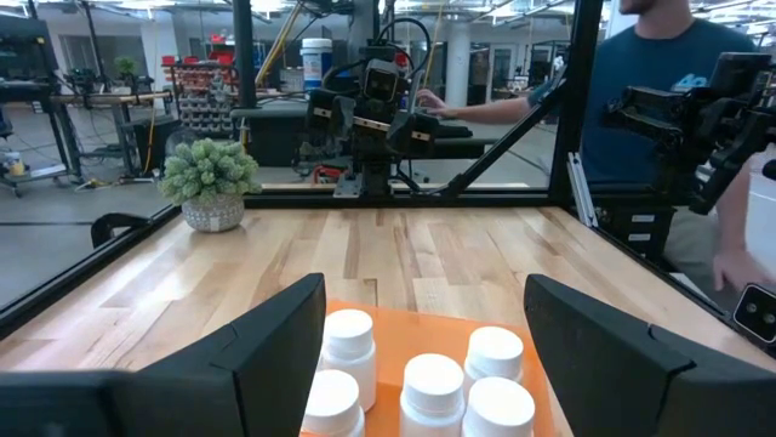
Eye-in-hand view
> In the left-right direction, how far is the white cap at <502, 408> from the fingers?
5.0 centimeters to the right.
> how far do I still have to push forward to be even with the white cap at <502, 408>
6.9 centimeters.
> Side of the bottle at <432, 404> with respect to the end effector: left or right?
Right.
> Along the gripper's pointing direction, would the bottle at <432, 404> lie beyond a 10 centimeters advance?
No.
